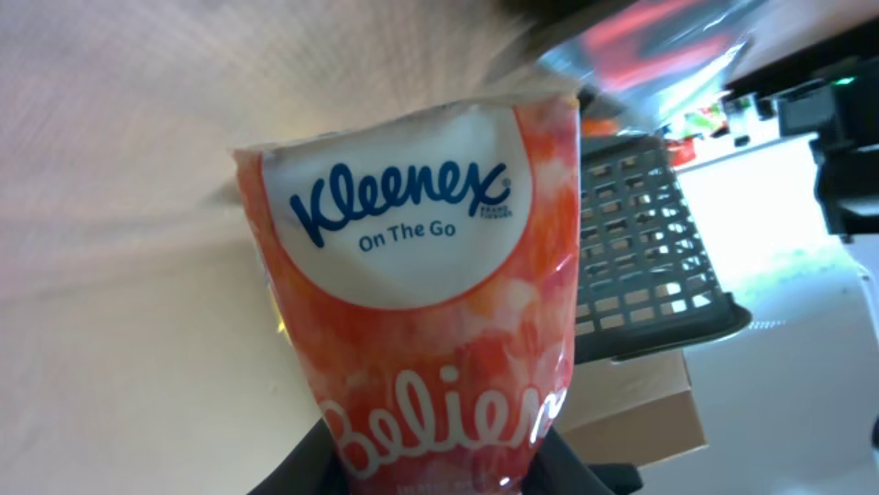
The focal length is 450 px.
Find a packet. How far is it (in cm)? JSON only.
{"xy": [414, 213], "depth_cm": 6.4}
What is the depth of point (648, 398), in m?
1.03
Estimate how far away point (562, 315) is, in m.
0.07
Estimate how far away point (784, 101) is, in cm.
43.6
